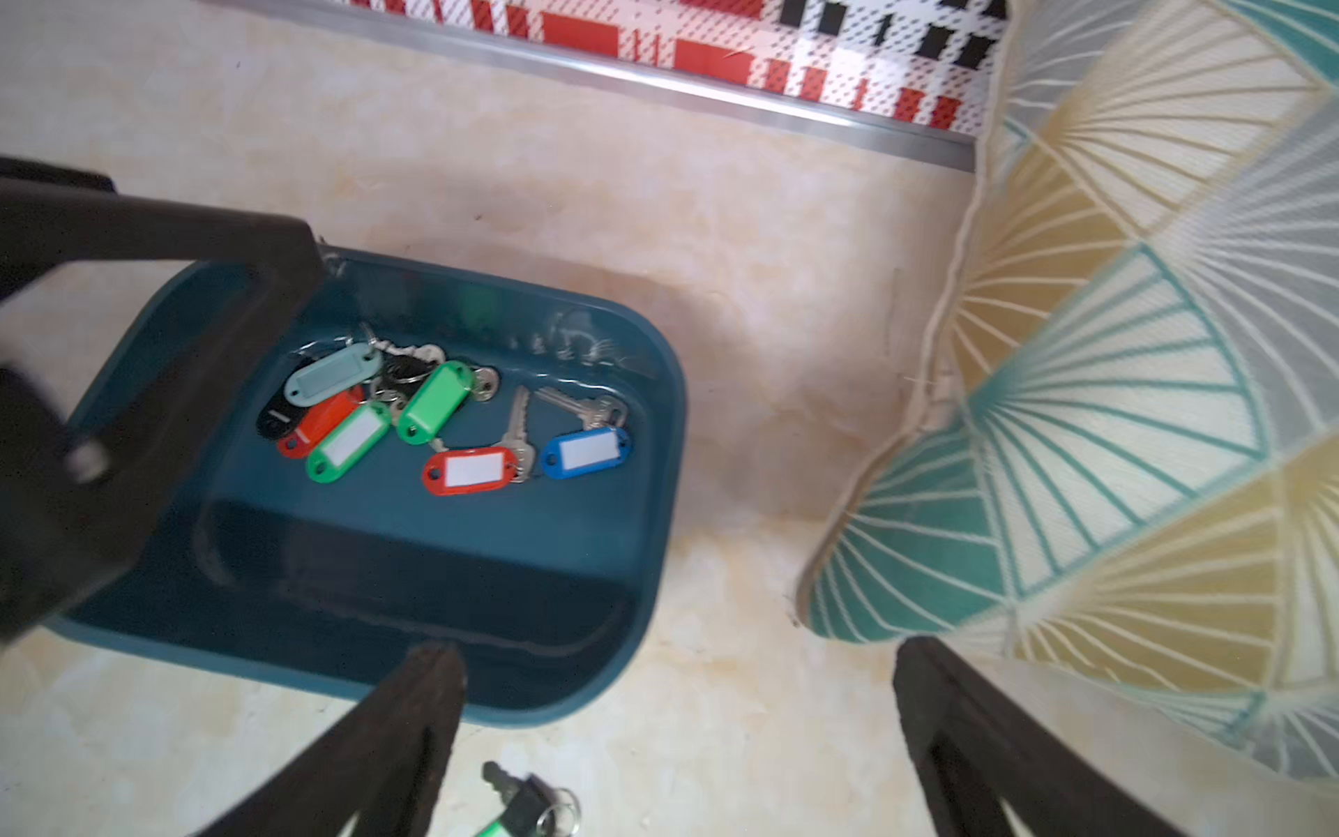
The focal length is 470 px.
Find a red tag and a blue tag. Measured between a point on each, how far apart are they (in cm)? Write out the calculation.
Red tag: at (481, 469), depth ≈ 25.1 cm
Blue tag: at (588, 451), depth ≈ 25.8 cm
Difference across the image ≈ 5.7 cm
Depth difference = 25.8 − 25.1 = 0.7 cm
Straight-line distance = √(difference across the image² + depth difference²) = √(5.7² + 0.7²) = 5.7 cm
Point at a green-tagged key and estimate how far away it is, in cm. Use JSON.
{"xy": [443, 390], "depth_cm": 26.0}
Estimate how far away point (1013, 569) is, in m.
0.146
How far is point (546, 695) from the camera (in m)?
0.176
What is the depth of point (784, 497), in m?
0.262
